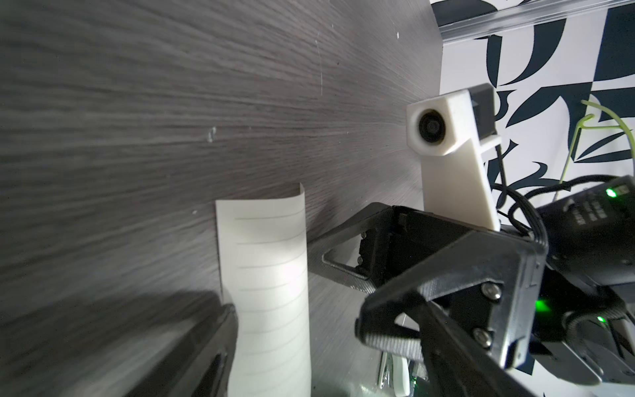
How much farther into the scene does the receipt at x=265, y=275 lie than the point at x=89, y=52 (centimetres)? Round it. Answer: around 5 centimeters
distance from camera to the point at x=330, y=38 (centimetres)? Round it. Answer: around 15 centimeters
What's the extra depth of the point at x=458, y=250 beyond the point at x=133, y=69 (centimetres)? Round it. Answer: around 4 centimeters
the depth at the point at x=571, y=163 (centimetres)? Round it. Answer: around 52 centimeters
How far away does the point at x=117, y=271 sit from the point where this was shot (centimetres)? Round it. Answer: around 6 centimeters
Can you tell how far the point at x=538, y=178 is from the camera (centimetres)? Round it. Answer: around 56 centimeters
